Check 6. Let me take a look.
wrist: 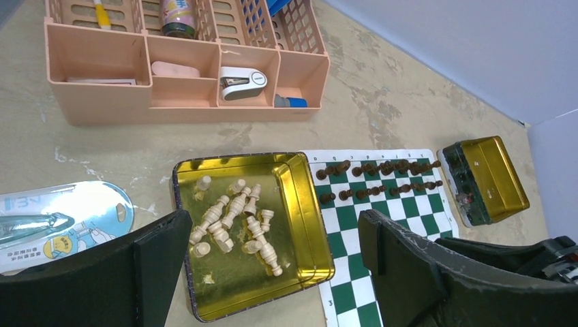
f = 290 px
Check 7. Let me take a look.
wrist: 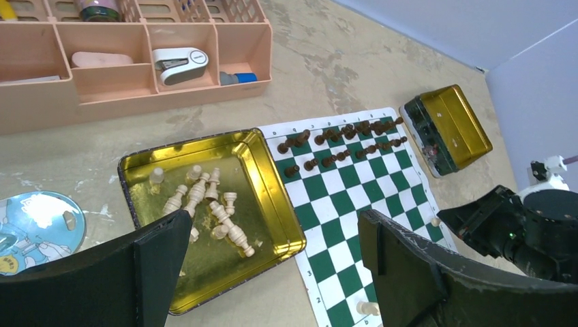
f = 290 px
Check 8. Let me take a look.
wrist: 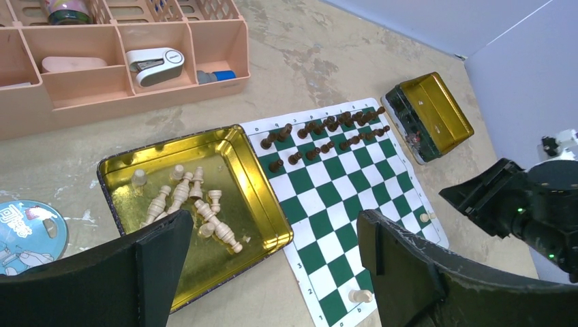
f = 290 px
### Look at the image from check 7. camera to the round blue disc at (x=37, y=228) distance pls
In camera coordinates, the round blue disc at (x=37, y=228) has a depth of 287 mm.

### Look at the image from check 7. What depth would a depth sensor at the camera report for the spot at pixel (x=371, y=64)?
The depth of the spot at pixel (x=371, y=64) is 628 mm.

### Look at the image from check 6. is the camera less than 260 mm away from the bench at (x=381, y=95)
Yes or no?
no

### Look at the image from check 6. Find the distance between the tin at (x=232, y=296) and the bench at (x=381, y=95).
Going straight from the tin at (x=232, y=296) to the bench at (x=381, y=95) covers 464 mm.

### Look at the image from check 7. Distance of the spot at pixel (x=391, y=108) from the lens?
The spot at pixel (x=391, y=108) lies at roughly 609 mm from the camera.

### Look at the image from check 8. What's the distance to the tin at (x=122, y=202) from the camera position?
Relative to the camera, the tin at (x=122, y=202) sits at a depth of 331 mm.

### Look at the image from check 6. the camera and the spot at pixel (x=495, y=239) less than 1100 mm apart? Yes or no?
yes

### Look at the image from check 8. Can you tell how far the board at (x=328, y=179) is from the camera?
Along the camera's viewing axis, the board at (x=328, y=179) is 484 mm out.

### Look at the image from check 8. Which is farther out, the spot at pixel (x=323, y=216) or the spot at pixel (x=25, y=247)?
Out of the spot at pixel (x=323, y=216) and the spot at pixel (x=25, y=247), the one further from the camera is the spot at pixel (x=323, y=216).

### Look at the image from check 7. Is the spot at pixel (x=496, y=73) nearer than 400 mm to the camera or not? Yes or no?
no

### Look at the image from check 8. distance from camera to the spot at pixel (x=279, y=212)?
The camera sees the spot at pixel (x=279, y=212) at a depth of 364 mm.

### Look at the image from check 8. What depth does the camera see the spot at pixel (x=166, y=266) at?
The depth of the spot at pixel (x=166, y=266) is 115 mm.

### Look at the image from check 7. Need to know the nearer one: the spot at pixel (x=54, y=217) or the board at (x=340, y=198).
Comparing how far the spot at pixel (x=54, y=217) and the board at (x=340, y=198) are from the camera, the nearer is the spot at pixel (x=54, y=217).

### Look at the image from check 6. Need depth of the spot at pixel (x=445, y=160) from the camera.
From the lens, the spot at pixel (x=445, y=160) is about 604 mm away.

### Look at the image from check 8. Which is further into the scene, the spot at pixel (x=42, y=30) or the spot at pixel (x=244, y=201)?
Out of the spot at pixel (x=42, y=30) and the spot at pixel (x=244, y=201), the one further from the camera is the spot at pixel (x=244, y=201).

